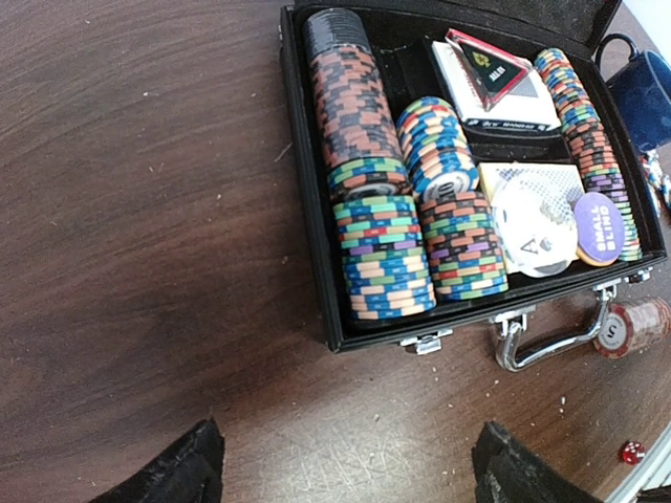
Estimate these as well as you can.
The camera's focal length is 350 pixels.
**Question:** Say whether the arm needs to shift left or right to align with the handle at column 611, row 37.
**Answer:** right

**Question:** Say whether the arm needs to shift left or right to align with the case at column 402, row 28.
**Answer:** right

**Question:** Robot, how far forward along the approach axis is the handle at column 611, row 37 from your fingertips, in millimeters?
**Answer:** 229 millimeters more.

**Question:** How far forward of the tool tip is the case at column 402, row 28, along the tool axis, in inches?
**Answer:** 7.2 inches from the fingertips.

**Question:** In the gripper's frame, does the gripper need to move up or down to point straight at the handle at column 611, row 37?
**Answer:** Move up.

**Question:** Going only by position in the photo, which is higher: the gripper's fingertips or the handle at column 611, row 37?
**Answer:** The handle at column 611, row 37 is higher in the photo.

